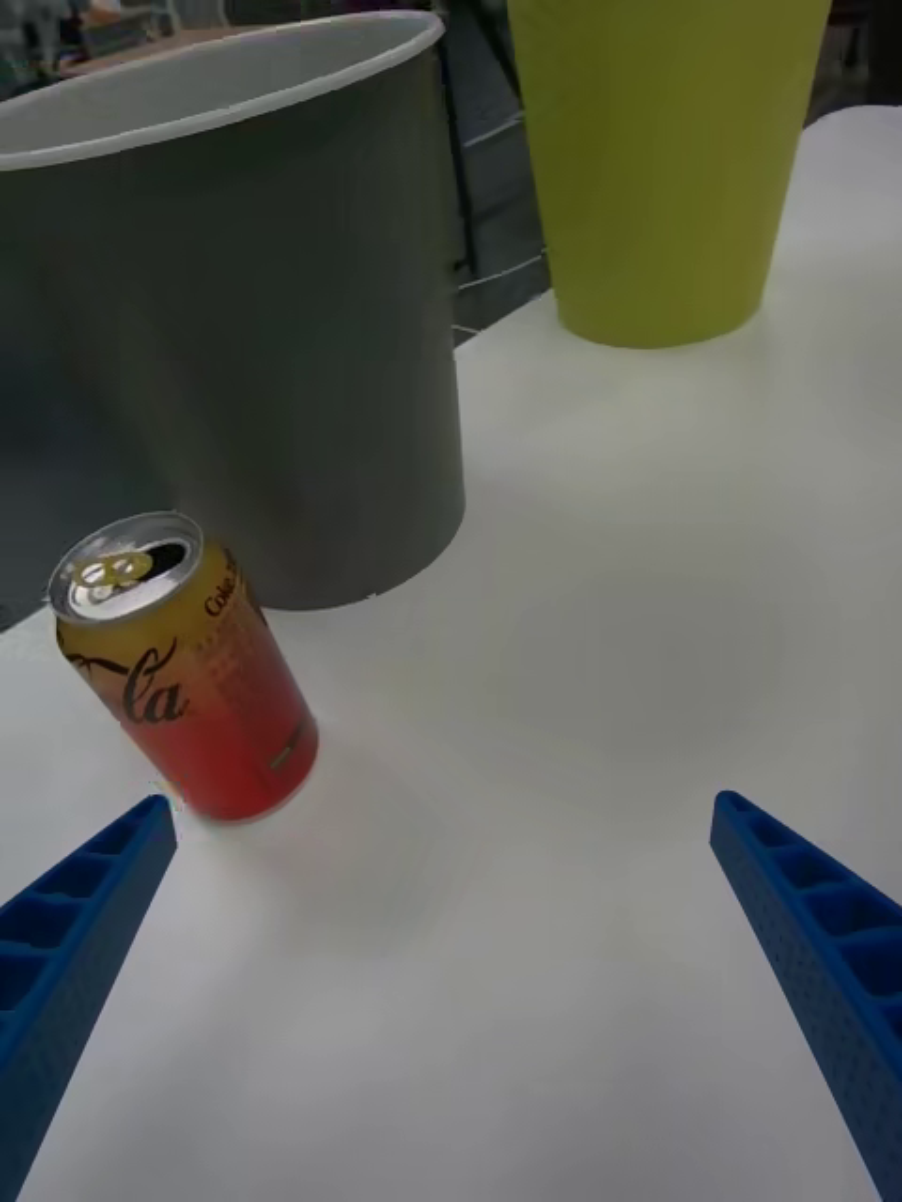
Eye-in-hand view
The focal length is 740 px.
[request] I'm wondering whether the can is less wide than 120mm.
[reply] yes
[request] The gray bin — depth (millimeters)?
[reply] About 266mm.
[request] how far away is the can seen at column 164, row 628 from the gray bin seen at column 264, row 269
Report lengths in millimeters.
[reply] Roughly 135mm in a straight line.
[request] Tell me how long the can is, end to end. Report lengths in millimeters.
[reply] I'd put the can at 128mm.
